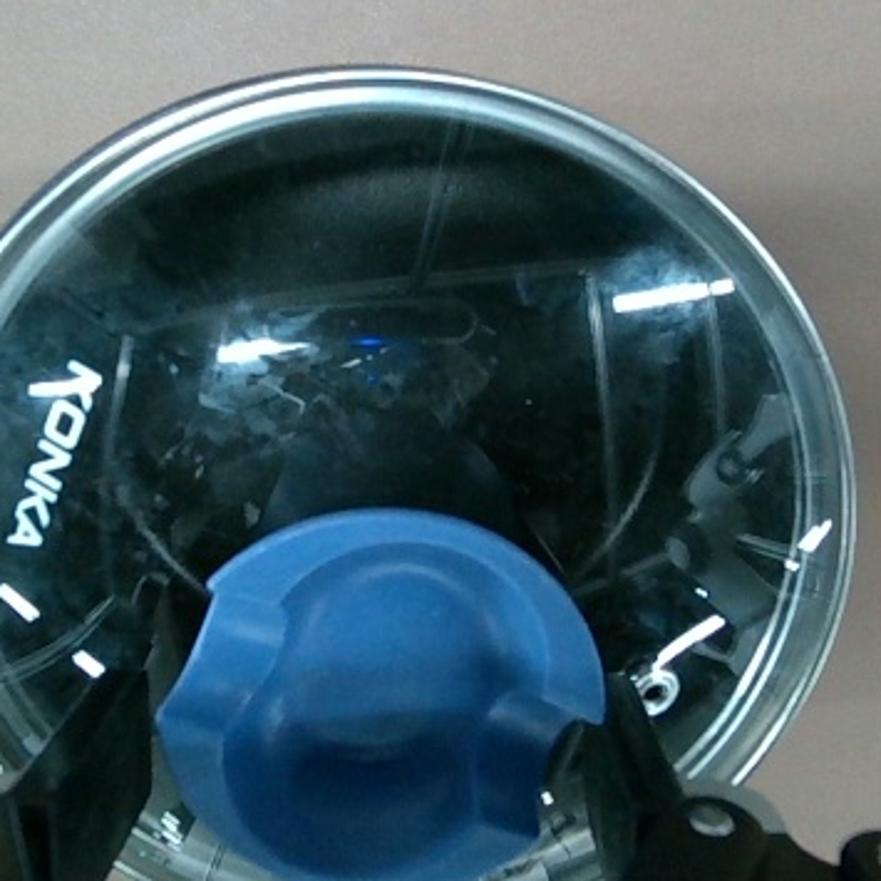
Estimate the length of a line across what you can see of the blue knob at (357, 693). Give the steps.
Real size: about 5.2 cm
Opposite edges: (199, 631), (545, 768)
Apparent size = sqrt((545 - 199)^2 + (768 - 631)^2) = 372 px
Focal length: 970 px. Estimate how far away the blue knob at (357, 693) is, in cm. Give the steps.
Distance = focal length * real size / apparent size = 970 * 5.2 / 372 = 13.6 cm
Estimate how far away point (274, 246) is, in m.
0.159
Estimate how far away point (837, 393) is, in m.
0.172
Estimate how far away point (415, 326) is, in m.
0.164
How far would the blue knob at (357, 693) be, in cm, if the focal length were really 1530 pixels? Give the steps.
Distance = focal length * real size / apparent size = 1530 * 5.2 / 372 = 21.4 cm
